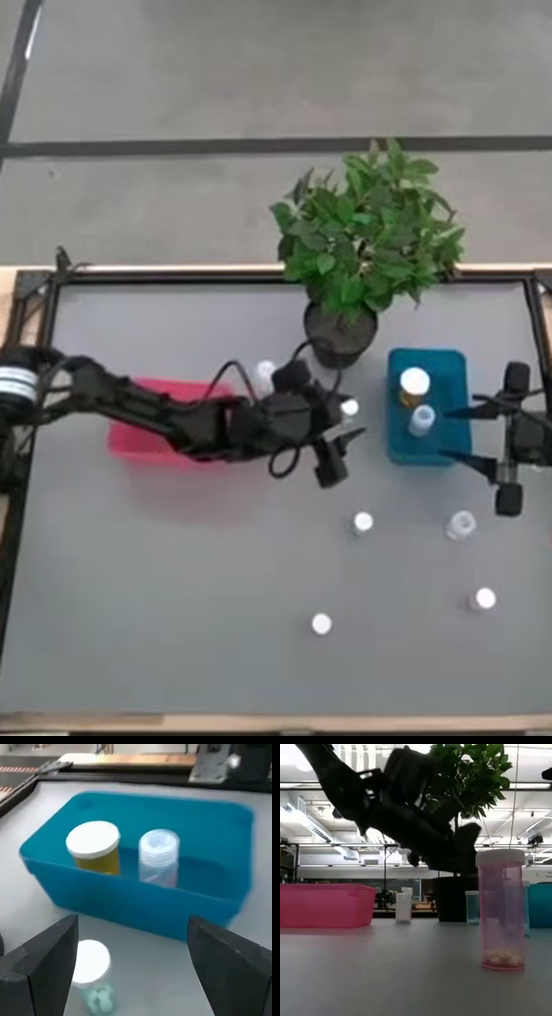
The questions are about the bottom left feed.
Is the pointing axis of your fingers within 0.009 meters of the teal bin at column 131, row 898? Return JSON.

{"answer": false}

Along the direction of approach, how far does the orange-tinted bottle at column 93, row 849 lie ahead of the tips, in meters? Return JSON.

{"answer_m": 0.100}

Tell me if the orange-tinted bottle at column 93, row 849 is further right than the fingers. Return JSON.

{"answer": false}

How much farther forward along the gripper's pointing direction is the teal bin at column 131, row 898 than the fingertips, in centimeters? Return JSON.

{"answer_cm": 7.5}

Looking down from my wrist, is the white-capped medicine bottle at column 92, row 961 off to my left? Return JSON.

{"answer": true}

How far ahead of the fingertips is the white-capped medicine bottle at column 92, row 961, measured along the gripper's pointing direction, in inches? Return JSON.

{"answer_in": 0.6}

